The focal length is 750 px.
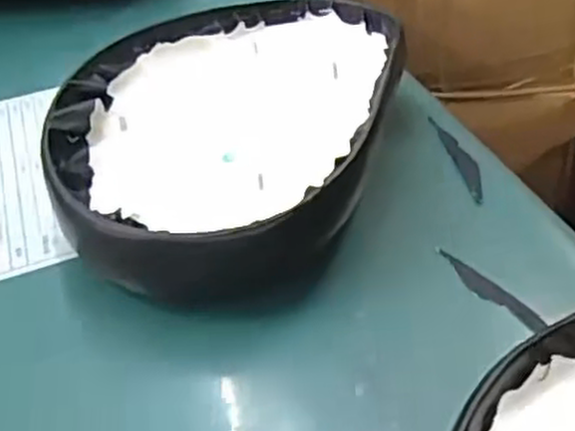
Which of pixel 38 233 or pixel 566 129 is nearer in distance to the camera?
pixel 38 233

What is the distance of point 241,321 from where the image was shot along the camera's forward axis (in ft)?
1.51

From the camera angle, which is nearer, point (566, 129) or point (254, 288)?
point (254, 288)

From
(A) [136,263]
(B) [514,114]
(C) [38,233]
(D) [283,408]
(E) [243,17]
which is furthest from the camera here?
(B) [514,114]

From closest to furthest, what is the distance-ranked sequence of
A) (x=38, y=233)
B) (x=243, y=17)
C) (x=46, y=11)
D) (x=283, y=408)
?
1. (x=283, y=408)
2. (x=38, y=233)
3. (x=243, y=17)
4. (x=46, y=11)

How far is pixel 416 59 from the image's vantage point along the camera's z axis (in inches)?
34.66

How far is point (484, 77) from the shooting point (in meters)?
0.89

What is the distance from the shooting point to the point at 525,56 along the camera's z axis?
0.87 metres

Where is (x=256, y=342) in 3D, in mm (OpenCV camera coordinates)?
(-17, 73, 447)

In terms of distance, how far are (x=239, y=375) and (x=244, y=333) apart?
0.03 meters

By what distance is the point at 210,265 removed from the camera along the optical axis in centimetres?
47.5

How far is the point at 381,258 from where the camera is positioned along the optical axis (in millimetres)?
485

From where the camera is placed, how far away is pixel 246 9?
60.7 cm

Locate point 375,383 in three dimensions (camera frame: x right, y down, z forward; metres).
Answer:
(0.049, 0.092, 0.426)

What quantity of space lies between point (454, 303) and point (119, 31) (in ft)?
1.69

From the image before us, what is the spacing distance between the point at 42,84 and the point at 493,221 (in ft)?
1.78

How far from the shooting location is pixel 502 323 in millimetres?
443

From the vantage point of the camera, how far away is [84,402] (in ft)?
1.41

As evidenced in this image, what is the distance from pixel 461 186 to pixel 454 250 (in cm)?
6.2

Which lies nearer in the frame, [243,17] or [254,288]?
[254,288]

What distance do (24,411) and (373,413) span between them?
187 mm

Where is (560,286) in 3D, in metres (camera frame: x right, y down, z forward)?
(0.167, 0.043, 0.457)

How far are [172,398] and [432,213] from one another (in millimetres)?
209
